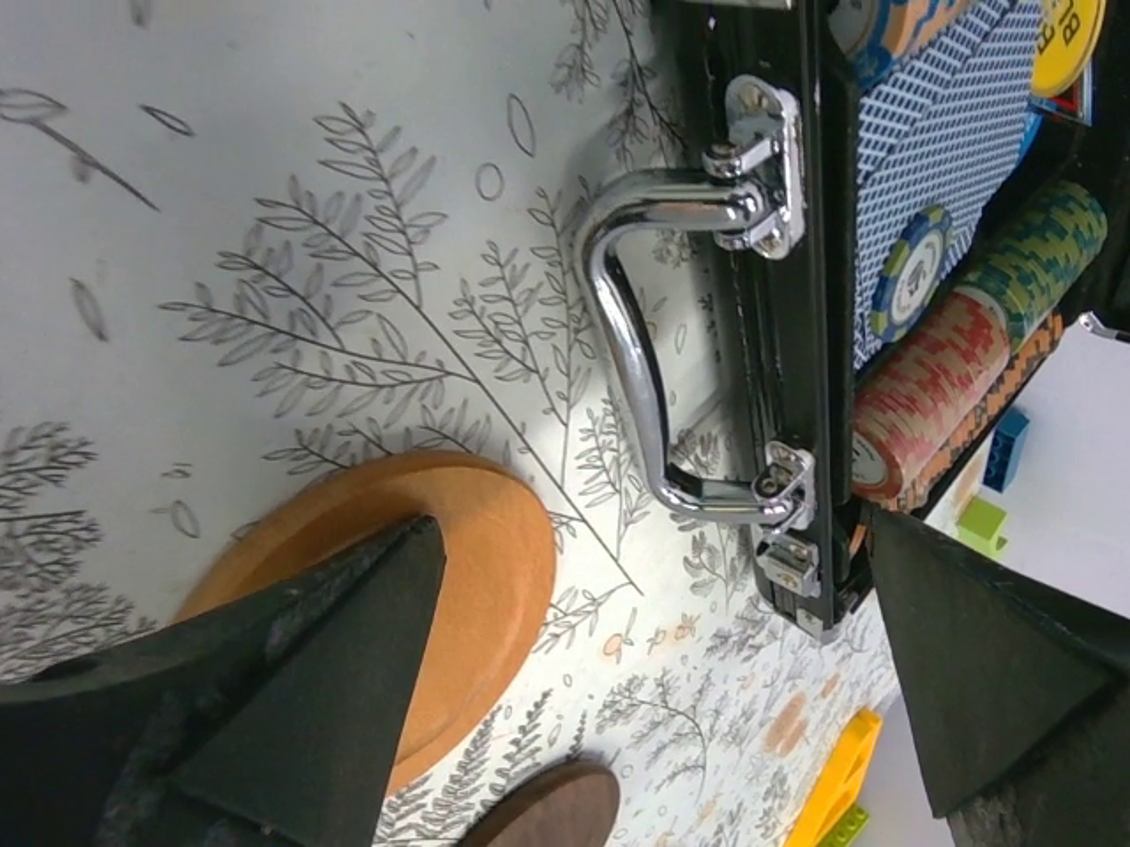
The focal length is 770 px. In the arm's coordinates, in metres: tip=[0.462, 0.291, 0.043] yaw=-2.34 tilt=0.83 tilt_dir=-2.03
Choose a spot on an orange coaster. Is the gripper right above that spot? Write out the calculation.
Orange coaster: at (449, 486)
Where the gripper would land: (526, 441)
Gap right in the image: about -0.023 m
Gap up in the image: about 0.005 m, after correcting for the viewing angle (in raw pixels, the point is below the landing spot)
Image right, in the arm's axes = (cos(yaw), sin(yaw)) = (cos(-2.34), sin(-2.34)) = (-0.696, -0.718)
Image up, in the arm's axes = (-sin(yaw), cos(yaw)) = (0.718, -0.696)
Move = gap right * image right + gap up * image up = -0.023 * (-0.696, -0.718) + 0.005 * (0.718, -0.696) = (0.020, 0.013) m
Goal = tip + move = (0.462, 0.291) + (0.020, 0.013) = (0.482, 0.304) m
Length of the move = sqrt(0.020^2 + 0.013^2) = 0.024 m
Lined up (within 0.02 m)? 0.024 >= 0.02, so no
